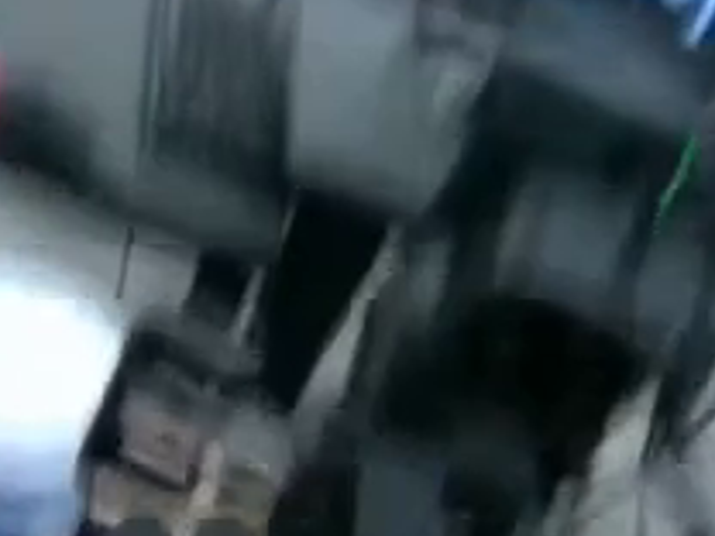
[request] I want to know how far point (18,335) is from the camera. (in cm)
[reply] 42.6 centimeters
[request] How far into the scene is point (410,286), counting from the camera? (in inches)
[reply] 13.1 inches
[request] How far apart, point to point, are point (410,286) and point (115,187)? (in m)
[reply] 0.628 meters
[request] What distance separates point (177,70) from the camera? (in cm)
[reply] 111.2 centimeters
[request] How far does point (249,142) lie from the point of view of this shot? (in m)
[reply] 1.034 meters
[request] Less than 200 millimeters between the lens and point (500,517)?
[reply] no
